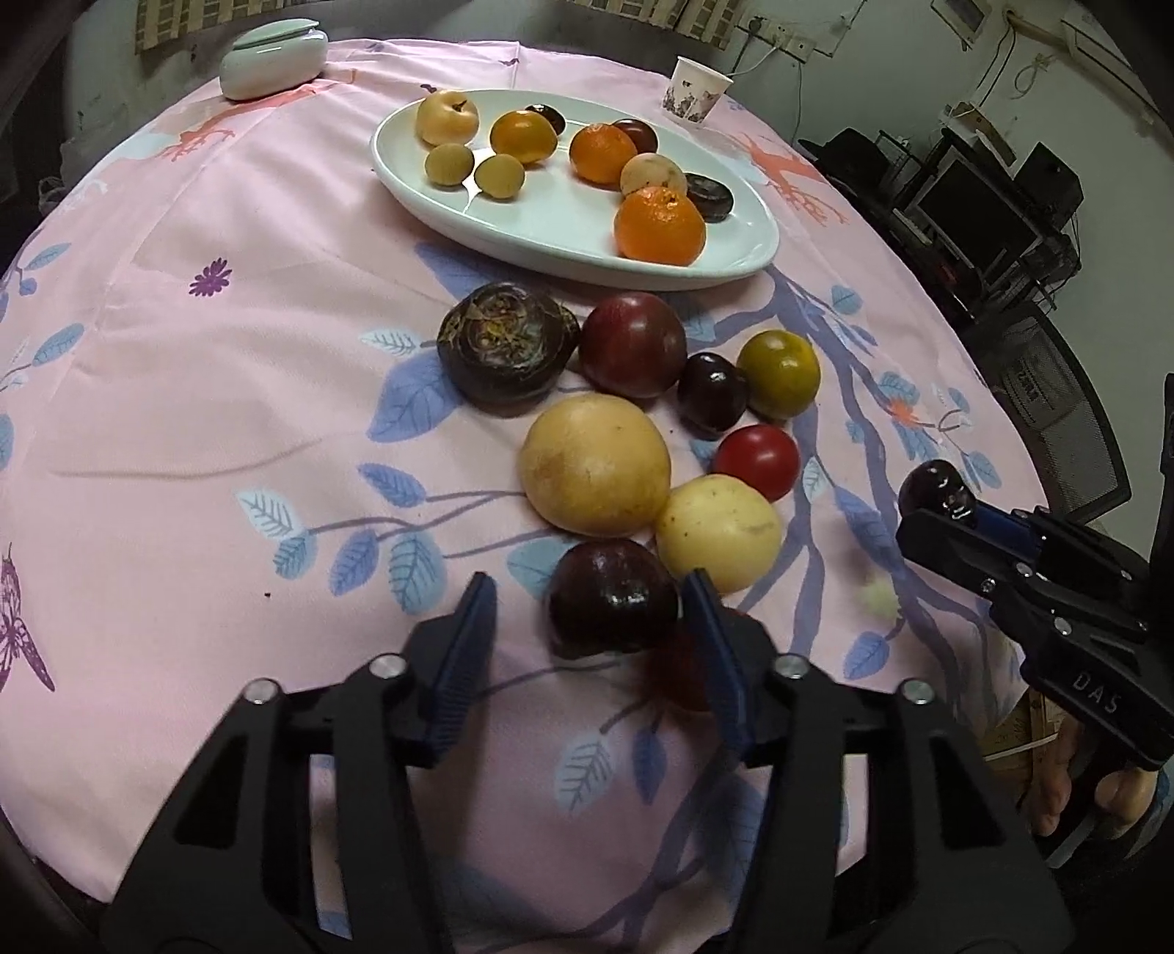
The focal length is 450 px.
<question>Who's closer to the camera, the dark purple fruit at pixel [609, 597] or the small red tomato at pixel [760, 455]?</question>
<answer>The dark purple fruit.</answer>
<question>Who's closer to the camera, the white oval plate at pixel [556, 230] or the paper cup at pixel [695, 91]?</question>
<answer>The white oval plate.</answer>
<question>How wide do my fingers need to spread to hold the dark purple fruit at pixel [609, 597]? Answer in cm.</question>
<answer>3.4 centimeters.</answer>
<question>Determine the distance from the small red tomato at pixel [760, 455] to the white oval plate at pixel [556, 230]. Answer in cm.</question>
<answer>15.6 centimeters.</answer>
